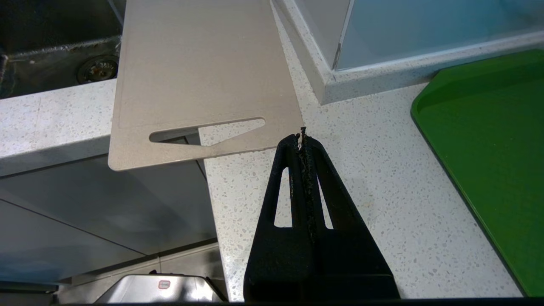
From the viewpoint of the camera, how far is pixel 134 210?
616 mm

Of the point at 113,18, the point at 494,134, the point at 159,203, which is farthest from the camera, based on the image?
the point at 113,18

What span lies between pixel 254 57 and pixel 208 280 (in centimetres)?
73.1

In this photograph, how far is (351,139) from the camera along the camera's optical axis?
350mm

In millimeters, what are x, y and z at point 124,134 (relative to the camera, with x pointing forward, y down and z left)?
(345, -25, 187)

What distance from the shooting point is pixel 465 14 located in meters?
0.317

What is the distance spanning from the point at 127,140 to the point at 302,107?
0.229 meters

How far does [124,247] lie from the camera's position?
0.844 meters

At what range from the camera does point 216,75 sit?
39.0 centimetres

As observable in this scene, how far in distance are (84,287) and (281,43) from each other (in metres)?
1.268

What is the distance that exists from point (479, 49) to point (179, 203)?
627mm

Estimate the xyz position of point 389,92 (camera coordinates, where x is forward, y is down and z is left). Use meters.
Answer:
(0.389, -0.089, -0.168)

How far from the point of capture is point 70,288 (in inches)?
43.51

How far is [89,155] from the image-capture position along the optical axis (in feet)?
1.279

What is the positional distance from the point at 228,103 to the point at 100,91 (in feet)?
0.633

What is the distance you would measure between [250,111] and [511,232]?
32.7 centimetres

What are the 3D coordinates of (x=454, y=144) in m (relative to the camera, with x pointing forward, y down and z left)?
(0.344, -0.012, -0.232)

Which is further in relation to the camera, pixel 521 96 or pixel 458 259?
pixel 521 96

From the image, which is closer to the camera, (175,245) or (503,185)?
(503,185)

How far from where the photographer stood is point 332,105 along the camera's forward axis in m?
0.376

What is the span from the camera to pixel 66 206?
0.521 meters

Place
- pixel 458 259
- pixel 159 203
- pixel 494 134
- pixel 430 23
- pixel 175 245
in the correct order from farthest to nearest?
pixel 175 245 > pixel 159 203 > pixel 494 134 > pixel 430 23 > pixel 458 259

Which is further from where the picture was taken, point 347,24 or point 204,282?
point 204,282
